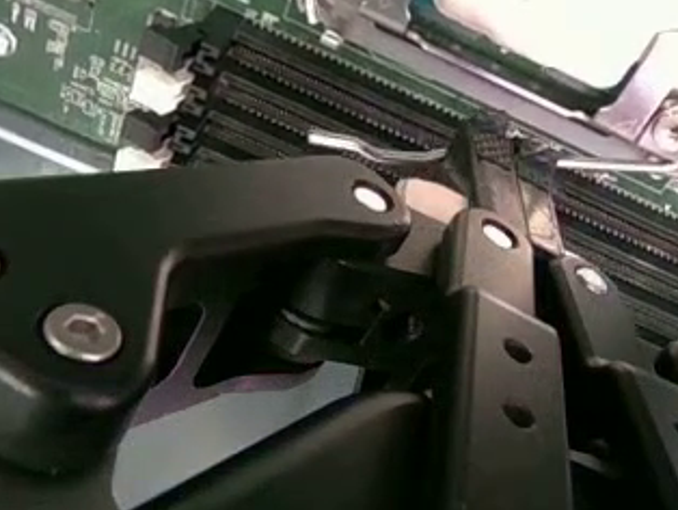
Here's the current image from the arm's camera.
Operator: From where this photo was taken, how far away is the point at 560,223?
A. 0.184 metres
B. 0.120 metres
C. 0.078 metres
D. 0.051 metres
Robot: A. 0.184 metres
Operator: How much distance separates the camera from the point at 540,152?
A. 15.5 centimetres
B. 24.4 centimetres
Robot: A. 15.5 centimetres
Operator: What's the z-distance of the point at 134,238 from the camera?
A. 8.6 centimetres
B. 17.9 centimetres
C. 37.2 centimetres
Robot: A. 8.6 centimetres
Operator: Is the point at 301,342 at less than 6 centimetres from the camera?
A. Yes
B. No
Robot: B. No
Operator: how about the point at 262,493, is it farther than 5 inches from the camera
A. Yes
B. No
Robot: B. No
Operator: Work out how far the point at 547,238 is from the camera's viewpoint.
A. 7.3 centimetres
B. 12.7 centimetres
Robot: B. 12.7 centimetres
